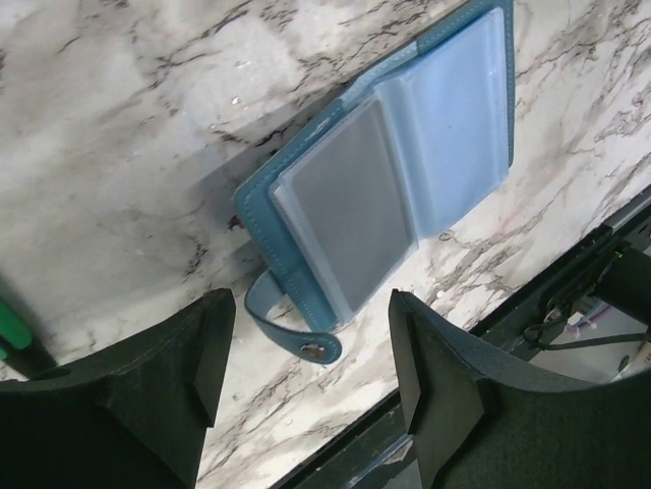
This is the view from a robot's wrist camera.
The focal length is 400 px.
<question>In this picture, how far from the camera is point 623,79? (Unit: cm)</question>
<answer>27.0cm.</answer>
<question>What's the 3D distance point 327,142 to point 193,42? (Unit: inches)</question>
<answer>2.1in.</answer>
